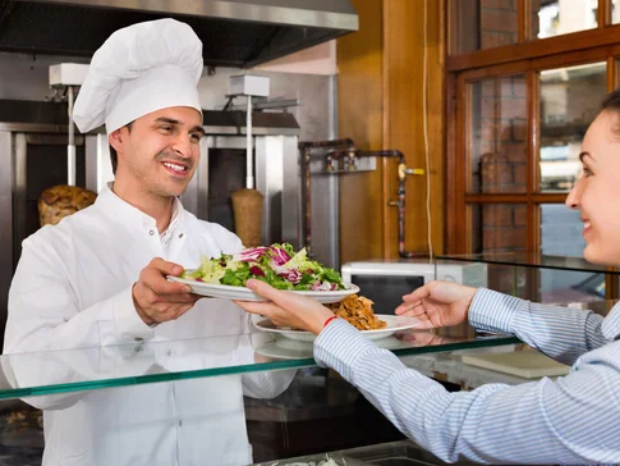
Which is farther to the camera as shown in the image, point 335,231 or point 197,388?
point 335,231

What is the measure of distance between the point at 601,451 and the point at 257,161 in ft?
10.1

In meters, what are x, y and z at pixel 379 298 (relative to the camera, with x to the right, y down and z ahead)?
(0.27, 0.26, 3.54)

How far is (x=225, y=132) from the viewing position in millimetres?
3852

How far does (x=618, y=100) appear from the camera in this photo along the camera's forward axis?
1141mm

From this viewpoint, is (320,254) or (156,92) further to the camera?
(320,254)

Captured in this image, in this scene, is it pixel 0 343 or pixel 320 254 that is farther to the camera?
pixel 320 254

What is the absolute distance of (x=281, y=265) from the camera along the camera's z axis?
150 centimetres

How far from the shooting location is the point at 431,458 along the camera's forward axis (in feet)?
4.83

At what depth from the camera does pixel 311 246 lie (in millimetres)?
4578

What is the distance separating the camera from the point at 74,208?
3.32 metres

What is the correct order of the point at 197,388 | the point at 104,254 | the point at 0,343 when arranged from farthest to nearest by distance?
1. the point at 0,343
2. the point at 104,254
3. the point at 197,388

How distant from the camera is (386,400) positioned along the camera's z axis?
112 cm

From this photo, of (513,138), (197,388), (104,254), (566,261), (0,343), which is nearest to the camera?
(197,388)

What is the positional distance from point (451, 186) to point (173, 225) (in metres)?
2.57

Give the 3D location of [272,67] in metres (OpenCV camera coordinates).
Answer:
(-0.18, -0.82, 4.48)

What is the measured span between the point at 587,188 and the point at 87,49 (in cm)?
313

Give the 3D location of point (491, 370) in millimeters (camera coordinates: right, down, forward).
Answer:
(332, 251, 1646)

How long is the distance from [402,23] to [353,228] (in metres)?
1.06

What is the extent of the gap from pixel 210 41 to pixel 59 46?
643mm

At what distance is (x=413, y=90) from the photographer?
4465 mm

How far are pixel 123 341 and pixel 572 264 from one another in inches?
65.3

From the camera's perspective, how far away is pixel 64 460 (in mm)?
1325
